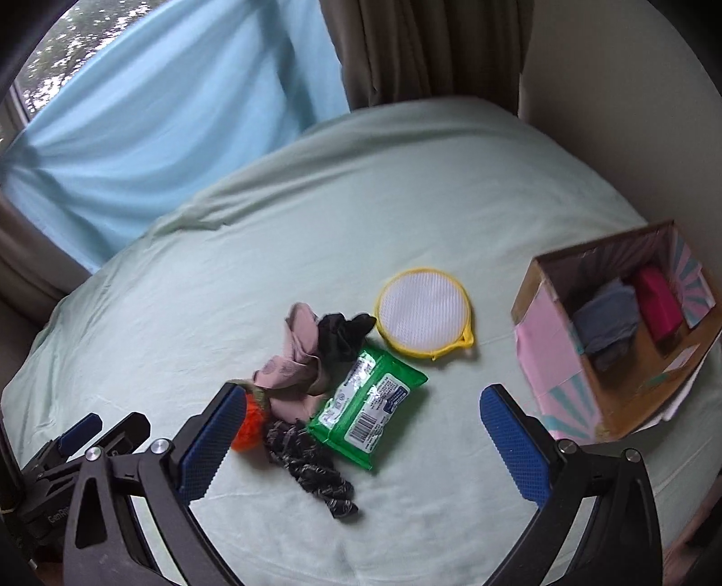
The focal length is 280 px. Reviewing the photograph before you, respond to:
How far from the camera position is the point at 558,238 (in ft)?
0.949

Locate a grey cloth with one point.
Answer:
[607, 322]

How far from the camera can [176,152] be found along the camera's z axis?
1.880 ft

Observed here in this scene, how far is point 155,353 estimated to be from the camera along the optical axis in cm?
34.5

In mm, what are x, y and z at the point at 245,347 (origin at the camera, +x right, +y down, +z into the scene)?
(-142, 47, 318)

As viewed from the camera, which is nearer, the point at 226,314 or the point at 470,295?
the point at 470,295

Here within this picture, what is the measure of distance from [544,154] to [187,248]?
700mm

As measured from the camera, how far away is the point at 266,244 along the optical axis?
394mm

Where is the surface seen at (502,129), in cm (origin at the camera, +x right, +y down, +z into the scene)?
(28.7, -36.4, 42.0)

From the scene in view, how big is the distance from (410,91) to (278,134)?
0.406m

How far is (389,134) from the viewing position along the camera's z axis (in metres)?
0.445

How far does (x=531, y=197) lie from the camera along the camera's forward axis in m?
0.331

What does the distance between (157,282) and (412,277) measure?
0.462m

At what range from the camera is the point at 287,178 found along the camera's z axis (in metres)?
0.448

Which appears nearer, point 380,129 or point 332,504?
point 332,504

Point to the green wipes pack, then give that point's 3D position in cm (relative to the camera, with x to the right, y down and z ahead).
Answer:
(368,413), at (0.7, 9.2, 23.4)

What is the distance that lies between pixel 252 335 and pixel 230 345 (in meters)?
0.035

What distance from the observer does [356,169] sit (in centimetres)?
43.6

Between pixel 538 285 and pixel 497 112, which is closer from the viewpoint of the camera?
pixel 538 285
